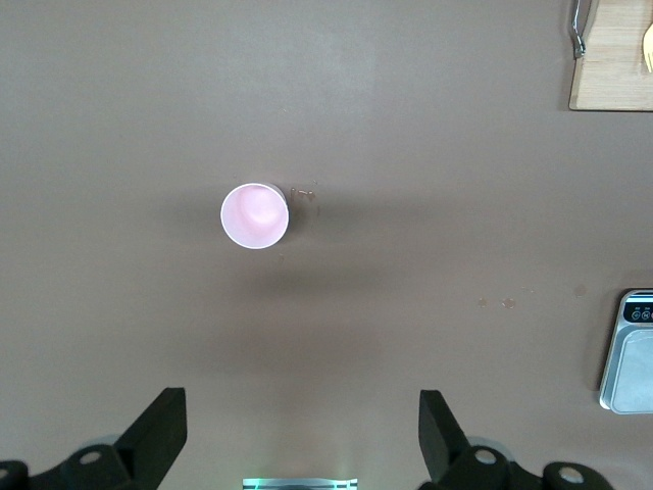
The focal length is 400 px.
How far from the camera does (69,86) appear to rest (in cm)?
47.5

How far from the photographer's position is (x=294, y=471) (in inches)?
26.07

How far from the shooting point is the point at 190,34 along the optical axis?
462mm

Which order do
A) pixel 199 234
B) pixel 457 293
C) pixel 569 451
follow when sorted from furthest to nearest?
pixel 569 451
pixel 457 293
pixel 199 234

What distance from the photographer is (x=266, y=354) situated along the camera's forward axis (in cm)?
59.2

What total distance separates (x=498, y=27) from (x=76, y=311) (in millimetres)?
675

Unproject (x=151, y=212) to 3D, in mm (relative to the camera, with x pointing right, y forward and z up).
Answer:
(-237, 524, 49)

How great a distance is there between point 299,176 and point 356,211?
0.090 meters

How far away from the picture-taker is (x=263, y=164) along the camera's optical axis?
511mm

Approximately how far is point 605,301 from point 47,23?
2.701 ft

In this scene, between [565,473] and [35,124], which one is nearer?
[565,473]

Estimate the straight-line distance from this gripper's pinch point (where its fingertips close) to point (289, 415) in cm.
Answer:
50.8

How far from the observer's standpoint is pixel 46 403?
60.6cm

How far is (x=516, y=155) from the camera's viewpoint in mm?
518

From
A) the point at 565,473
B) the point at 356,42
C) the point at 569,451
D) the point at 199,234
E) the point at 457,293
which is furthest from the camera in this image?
the point at 569,451

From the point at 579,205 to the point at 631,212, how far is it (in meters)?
0.077

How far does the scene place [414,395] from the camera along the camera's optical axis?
624 mm

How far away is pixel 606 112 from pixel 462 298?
30.5 cm

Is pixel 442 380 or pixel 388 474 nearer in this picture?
pixel 442 380

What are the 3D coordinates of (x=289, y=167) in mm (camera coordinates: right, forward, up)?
(-52, 514, 106)

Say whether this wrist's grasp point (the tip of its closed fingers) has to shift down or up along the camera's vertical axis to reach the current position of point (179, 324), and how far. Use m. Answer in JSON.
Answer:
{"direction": "down", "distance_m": 0.046}

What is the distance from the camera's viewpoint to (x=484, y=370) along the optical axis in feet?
2.016

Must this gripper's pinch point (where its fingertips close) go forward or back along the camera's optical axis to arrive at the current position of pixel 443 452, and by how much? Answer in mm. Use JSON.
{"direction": "back", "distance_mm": 47}

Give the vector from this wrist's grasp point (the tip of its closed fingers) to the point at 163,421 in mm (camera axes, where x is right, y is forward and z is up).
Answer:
(-45, -34, 5)

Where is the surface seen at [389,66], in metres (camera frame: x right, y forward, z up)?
(0.073, 0.480, 0.223)

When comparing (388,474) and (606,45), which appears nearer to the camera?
(606,45)

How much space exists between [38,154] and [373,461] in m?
0.673
